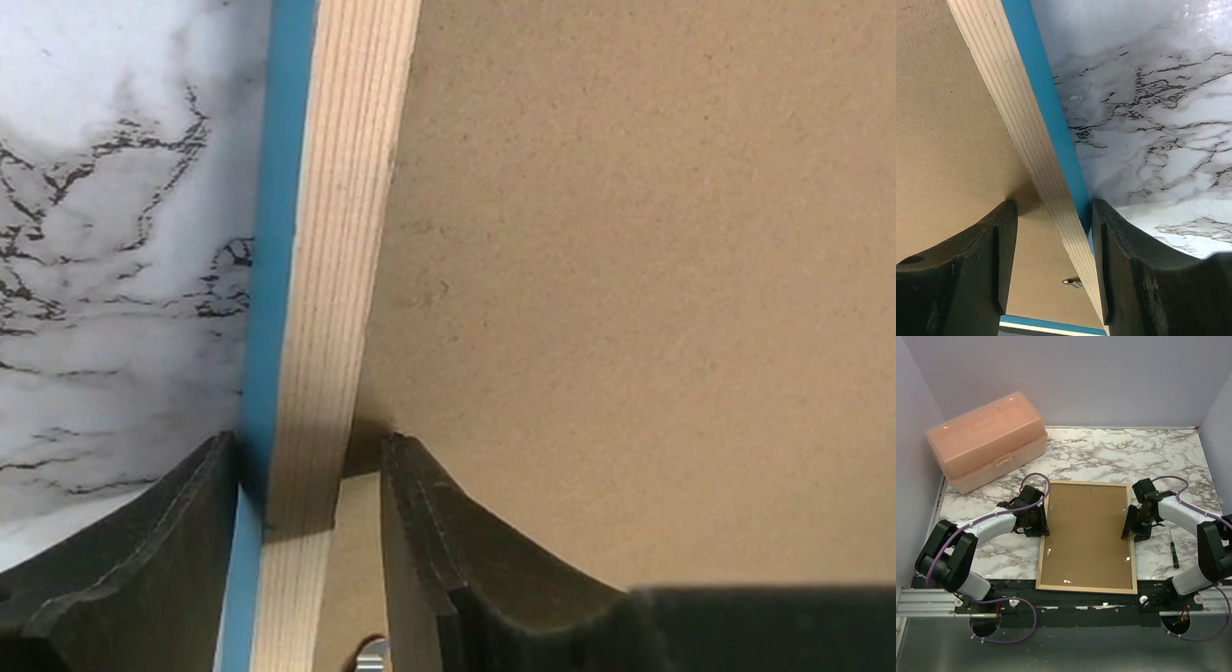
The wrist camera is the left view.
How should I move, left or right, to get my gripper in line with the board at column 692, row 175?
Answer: Right, as far as I can tell.
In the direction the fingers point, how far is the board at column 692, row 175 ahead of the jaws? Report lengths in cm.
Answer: It's 4.8 cm.
